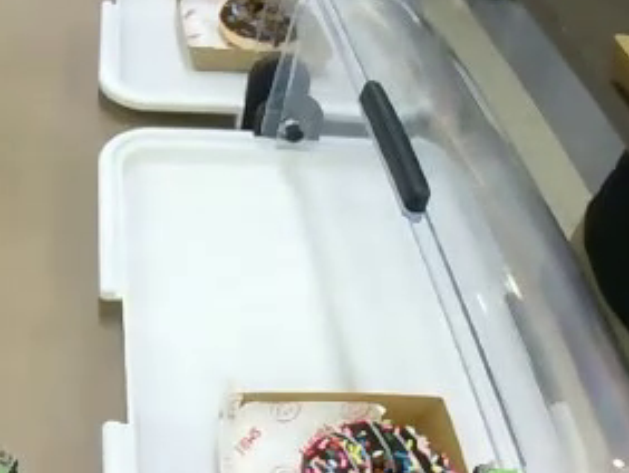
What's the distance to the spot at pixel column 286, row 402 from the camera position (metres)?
0.468
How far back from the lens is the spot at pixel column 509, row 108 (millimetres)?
2597
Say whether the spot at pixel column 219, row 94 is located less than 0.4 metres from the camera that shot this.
No.
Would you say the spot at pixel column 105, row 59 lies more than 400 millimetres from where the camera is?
Yes.
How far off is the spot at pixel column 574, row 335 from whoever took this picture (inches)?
13.8
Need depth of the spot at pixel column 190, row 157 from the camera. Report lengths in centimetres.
64.0
